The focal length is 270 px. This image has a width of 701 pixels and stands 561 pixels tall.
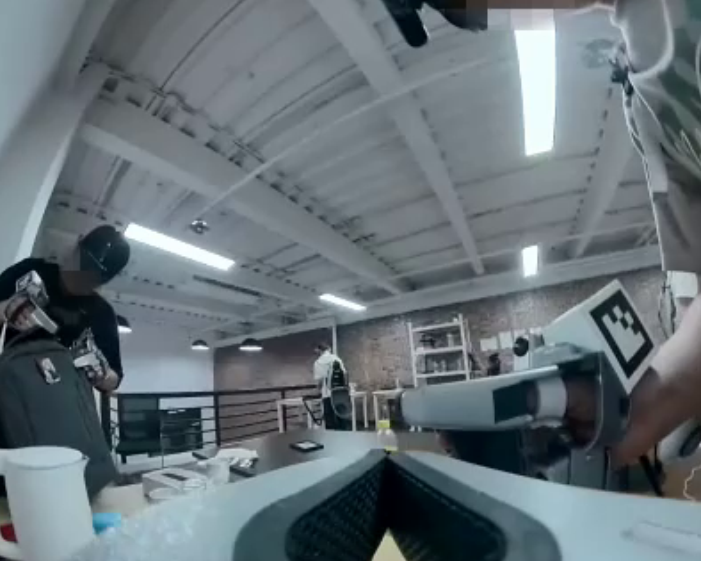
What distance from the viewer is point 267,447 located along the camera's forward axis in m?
1.220

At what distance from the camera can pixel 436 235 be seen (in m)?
3.874

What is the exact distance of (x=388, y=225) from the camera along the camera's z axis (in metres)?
3.616

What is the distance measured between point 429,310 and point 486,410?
526.3 centimetres

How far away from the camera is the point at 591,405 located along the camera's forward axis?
5.44 inches

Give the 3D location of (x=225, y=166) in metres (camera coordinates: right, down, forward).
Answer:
(-1.138, -1.046, 2.312)

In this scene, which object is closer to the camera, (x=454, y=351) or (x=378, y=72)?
(x=378, y=72)

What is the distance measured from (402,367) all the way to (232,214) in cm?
403.6

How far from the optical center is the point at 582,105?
156.8 centimetres

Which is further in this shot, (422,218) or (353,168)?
(422,218)

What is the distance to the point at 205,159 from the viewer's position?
7.025 ft

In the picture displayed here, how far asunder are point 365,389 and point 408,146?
4603mm

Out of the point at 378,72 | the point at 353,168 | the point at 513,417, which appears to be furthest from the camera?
the point at 353,168

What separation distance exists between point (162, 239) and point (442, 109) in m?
2.698

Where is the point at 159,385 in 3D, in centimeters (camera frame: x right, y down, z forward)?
(-416.5, 210.1, 490.6)

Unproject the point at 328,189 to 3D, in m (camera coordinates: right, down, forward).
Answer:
(-0.250, -0.997, 2.929)

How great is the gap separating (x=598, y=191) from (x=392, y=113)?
2512mm

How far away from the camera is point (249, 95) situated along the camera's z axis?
5.900 ft

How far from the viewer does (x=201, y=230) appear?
94.91 inches

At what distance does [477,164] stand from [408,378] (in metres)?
4.023

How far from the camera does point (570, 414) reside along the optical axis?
0.472 feet

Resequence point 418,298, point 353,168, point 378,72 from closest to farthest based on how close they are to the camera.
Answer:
point 378,72
point 353,168
point 418,298

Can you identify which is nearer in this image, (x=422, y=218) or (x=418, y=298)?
(x=422, y=218)
